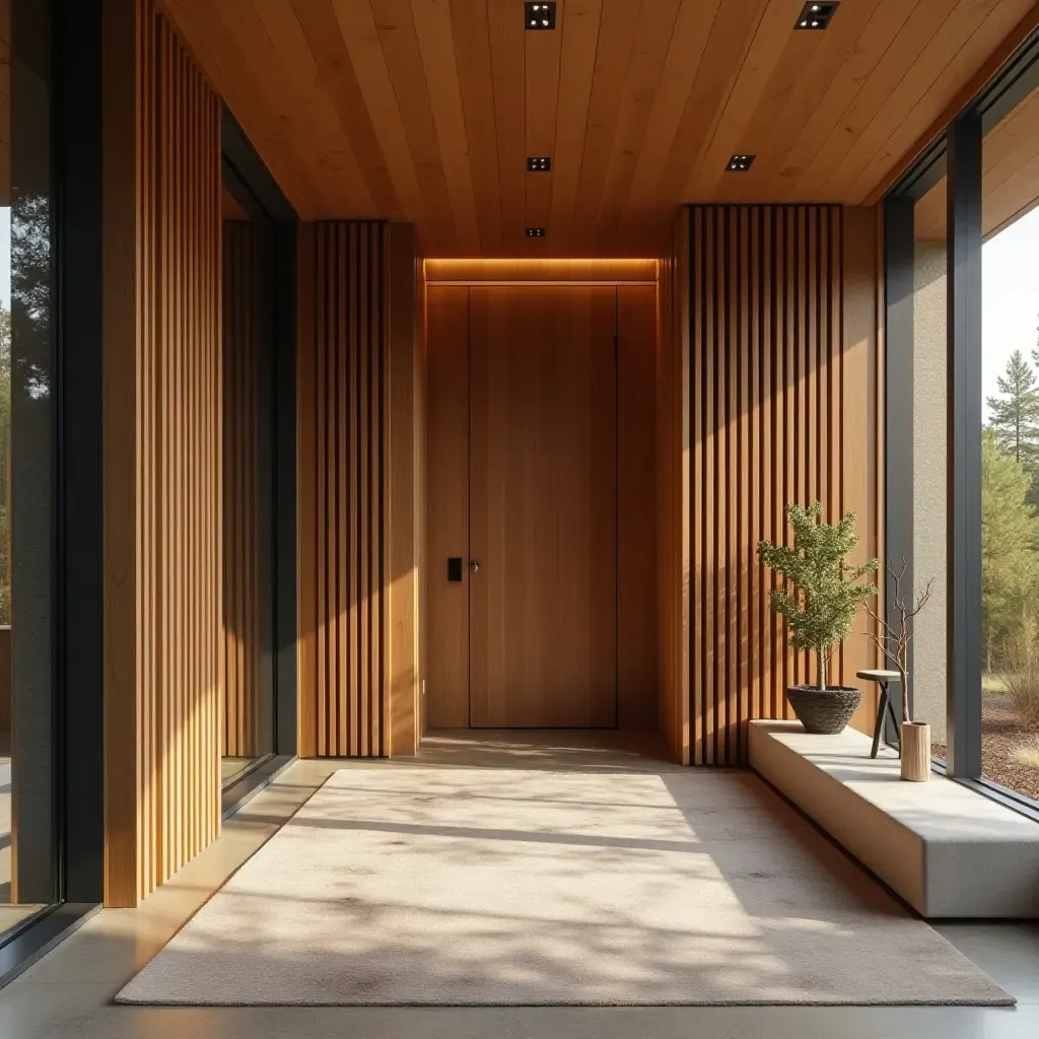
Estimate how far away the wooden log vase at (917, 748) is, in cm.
477.3
